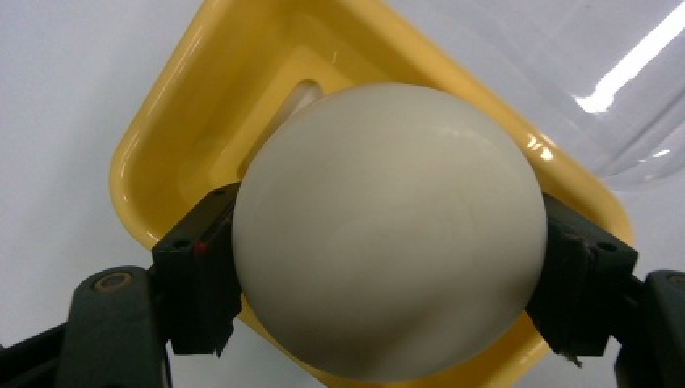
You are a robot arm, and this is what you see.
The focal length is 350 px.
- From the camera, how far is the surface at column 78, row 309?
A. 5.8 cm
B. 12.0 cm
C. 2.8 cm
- A. 5.8 cm
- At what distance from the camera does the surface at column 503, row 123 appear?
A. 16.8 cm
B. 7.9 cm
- B. 7.9 cm
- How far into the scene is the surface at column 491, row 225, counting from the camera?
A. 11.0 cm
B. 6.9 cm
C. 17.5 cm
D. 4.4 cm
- B. 6.9 cm
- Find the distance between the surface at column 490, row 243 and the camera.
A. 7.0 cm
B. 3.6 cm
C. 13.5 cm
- A. 7.0 cm
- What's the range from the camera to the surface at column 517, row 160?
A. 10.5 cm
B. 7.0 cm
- B. 7.0 cm
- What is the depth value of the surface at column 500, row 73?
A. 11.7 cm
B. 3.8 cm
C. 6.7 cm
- A. 11.7 cm
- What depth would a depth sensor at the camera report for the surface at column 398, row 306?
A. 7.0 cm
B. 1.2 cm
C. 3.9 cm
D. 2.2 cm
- A. 7.0 cm
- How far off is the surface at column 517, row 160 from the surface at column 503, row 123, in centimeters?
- 1.3 cm
